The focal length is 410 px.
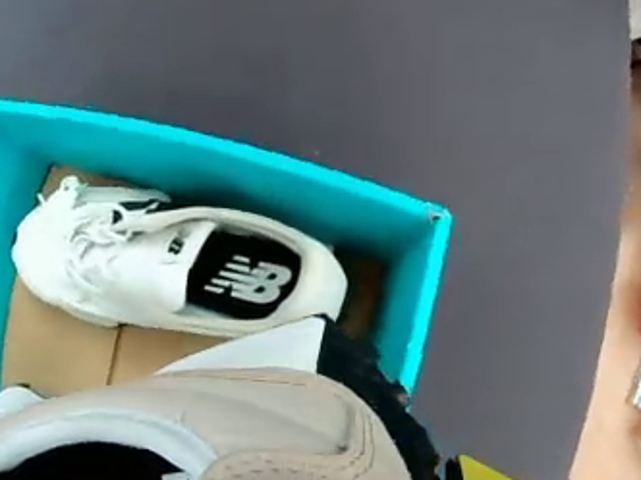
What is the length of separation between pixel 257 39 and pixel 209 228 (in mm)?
244

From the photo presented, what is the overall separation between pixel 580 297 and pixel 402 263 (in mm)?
213

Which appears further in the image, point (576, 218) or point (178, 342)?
point (576, 218)

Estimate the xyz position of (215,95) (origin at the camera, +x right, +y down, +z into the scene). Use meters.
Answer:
(-0.107, -0.140, 0.373)

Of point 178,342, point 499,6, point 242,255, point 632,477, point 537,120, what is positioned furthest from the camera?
point 632,477

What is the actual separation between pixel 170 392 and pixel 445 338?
0.297 metres

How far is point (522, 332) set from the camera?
13.13 inches

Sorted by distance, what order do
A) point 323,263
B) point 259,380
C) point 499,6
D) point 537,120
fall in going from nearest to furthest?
point 259,380
point 323,263
point 537,120
point 499,6

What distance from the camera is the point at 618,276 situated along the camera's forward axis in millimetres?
1109

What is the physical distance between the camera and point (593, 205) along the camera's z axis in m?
0.362

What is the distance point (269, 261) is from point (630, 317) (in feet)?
4.462

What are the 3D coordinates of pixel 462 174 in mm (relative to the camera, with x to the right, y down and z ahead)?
(129, -64, 362)

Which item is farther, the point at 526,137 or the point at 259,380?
the point at 526,137

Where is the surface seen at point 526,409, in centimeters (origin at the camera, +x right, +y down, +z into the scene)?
(18.7, 15.7, 31.9)

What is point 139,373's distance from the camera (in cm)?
31.5

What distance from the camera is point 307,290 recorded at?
0.680 ft

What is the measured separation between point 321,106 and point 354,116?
3.2cm

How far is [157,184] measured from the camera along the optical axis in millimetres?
319

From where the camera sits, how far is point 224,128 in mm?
365

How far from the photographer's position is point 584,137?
378 mm

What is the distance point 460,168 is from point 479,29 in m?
0.187

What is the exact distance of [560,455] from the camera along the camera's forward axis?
1.014 feet

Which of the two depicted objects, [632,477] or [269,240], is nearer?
[269,240]
